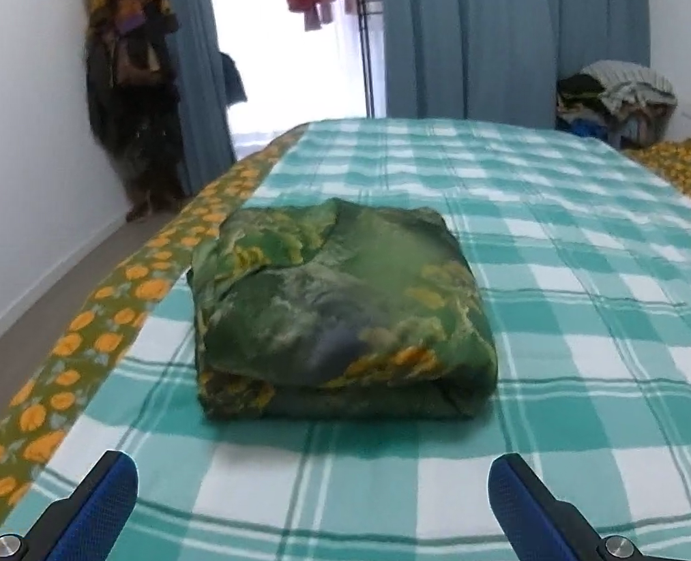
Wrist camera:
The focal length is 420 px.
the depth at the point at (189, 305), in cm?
Approx. 51.0 centimetres.
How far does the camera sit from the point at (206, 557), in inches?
Approx. 9.2 inches.
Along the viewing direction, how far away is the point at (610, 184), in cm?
Approx. 98.6 centimetres.
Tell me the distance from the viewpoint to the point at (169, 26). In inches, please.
Approx. 69.4 inches.
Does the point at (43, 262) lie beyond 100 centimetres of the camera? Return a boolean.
True
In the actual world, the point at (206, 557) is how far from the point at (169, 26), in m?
Approx. 2.310 metres.
